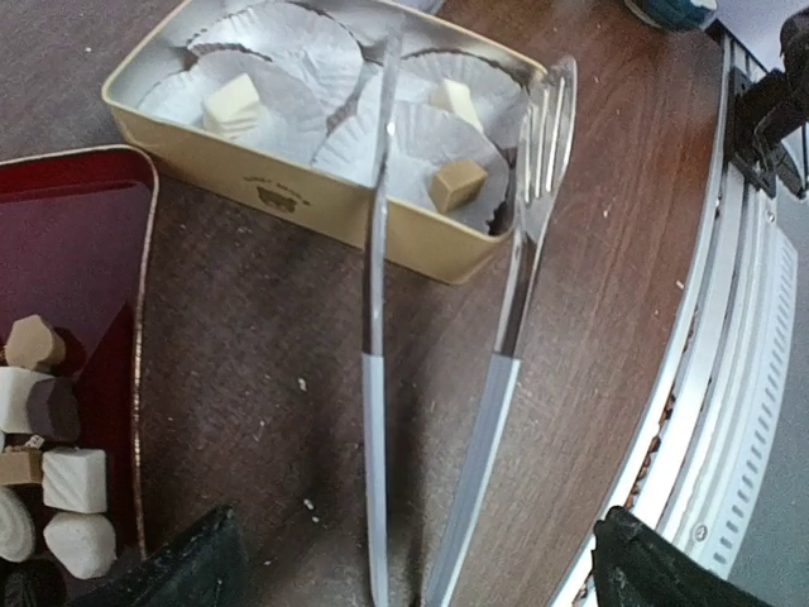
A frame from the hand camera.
Does the end effector have to travel left to line up with the chocolate near x=52, y=405? Write 1 for yes and 0 for no.
=> 1
Is 0.071 m more than the distance from the fingertips to the cream cube near x=73, y=473? Write 1 for yes and 0 for no.
=> 0
Determine the lateral and vertical displacement of the end effector required to align it with the red tray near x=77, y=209 in the gripper frame. [m]
=> Left by 0.172 m / up by 0.068 m
By how much should the gripper move forward to bring its tips level with the chocolate near x=52, y=405? [m]
=> 0.033 m
Robot self-check: advance 0.06 m in gripper direction; still short of the red tray? Write 1 for yes and 0 for no.
=> 1
up or down, gripper frame, gripper line to the chocolate near x=52, y=405, how far
[m]
=> Up by 0.004 m
